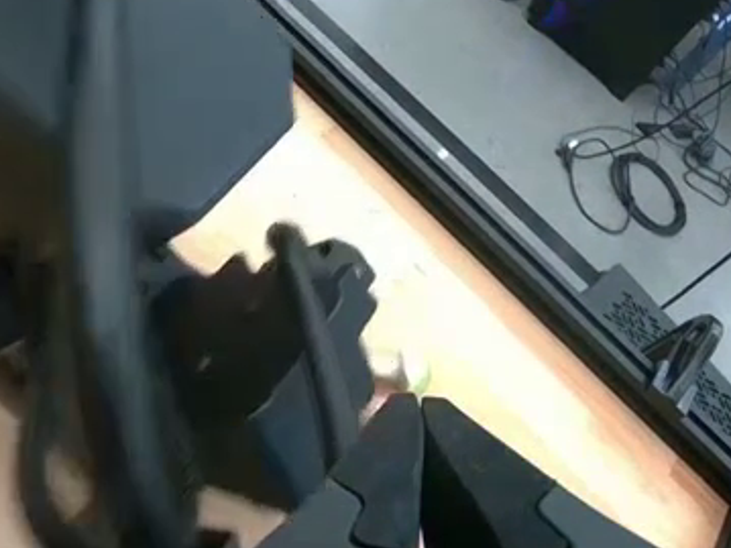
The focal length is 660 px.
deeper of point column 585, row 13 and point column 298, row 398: Point column 585, row 13.
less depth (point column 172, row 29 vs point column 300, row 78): Point column 172, row 29.
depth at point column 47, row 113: 0.105 meters.
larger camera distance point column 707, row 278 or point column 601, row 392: Point column 707, row 278.
